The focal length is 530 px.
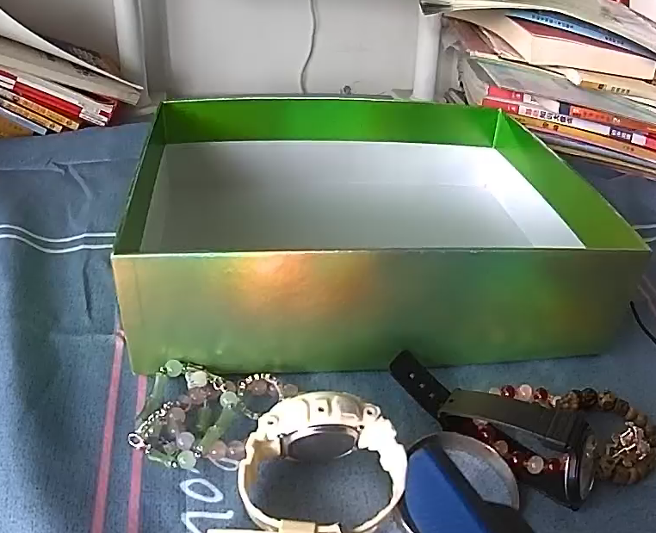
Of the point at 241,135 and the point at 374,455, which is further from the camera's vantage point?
the point at 241,135

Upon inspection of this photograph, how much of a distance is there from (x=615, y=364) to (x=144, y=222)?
11.29 inches

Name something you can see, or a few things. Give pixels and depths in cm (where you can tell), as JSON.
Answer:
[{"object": "pale green bead bracelet", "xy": [197, 418]}, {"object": "silver bangle", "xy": [490, 474]}, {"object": "black watch", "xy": [533, 431], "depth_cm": 20.4}, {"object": "open green box", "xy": [378, 302], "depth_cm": 23.4}, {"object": "cream watch", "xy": [322, 466], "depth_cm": 21.4}]

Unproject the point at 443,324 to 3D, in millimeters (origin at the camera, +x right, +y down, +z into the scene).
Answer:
(56, 26, 248)

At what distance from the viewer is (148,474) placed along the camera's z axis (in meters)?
0.199

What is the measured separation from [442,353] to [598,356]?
4.39 inches

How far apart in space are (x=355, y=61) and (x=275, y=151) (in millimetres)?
318

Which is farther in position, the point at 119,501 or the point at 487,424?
the point at 487,424

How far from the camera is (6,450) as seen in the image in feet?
0.627

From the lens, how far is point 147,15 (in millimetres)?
560

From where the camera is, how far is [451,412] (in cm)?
23.1

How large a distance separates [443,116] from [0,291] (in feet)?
1.113

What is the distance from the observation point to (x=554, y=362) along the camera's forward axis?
280 mm

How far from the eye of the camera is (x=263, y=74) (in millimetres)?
634

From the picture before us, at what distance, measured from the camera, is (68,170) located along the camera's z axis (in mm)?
415

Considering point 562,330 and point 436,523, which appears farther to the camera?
point 562,330

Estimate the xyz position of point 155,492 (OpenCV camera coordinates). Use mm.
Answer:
(-67, 92, 193)

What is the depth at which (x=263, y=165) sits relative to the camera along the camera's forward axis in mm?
393
